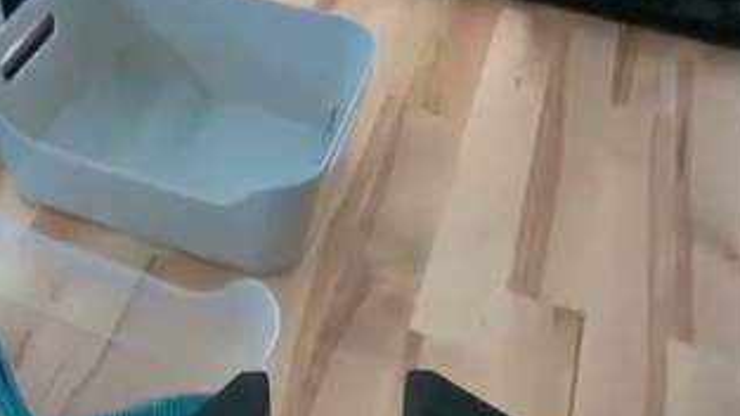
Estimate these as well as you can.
[request] For this photo, is the surface at (459, 381) or the surface at (450, 395) closer to the camera?
[reply] surface at (450, 395)
[request] When you look at this picture and think about how far things are from the camera, which would you say is nearer, the surface at (691, 55) or the surface at (258, 29)?
[reply] surface at (258, 29)
[request] Work out how far the surface at (164, 13) is from the camera's viewpoint. (in inches) Round it. Number only.
[reply] 18
[request] What's the z-distance of the surface at (448, 235) from the camera, in inches? Round it. Number only.
[reply] 18
[request] How much distance separates the camera from the surface at (696, 308), in inches? Round it. Number only.
[reply] 17
